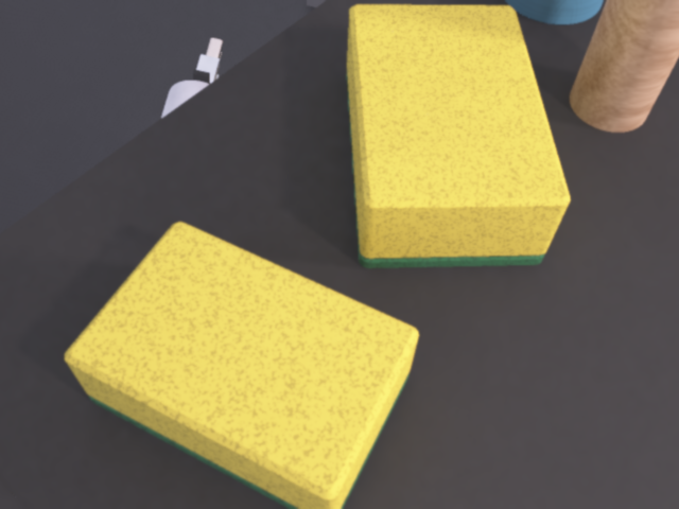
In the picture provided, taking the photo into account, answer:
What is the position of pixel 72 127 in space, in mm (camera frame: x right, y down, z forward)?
(-854, -406, 2268)

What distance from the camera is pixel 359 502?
22.5 centimetres

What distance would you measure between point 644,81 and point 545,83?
53 millimetres

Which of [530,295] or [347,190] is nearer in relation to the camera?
[530,295]

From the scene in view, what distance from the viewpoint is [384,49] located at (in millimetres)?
290

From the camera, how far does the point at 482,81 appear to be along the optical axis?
0.281 meters

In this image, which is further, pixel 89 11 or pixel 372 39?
pixel 89 11

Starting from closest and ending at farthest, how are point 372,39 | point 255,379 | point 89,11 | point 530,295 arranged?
point 255,379
point 530,295
point 372,39
point 89,11

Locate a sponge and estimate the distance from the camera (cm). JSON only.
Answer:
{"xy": [246, 367], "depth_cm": 21.4}

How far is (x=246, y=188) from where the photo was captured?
29.8 cm

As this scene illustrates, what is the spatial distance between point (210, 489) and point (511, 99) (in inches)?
7.16

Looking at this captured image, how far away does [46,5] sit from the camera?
261.6 centimetres

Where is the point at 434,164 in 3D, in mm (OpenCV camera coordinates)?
(35, -33, 254)

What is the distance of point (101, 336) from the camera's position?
0.717 feet

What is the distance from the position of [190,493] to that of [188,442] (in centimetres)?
1.9

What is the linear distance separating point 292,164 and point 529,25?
0.158 m

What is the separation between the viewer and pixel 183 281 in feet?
0.757

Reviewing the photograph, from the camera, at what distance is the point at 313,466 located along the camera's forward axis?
197mm
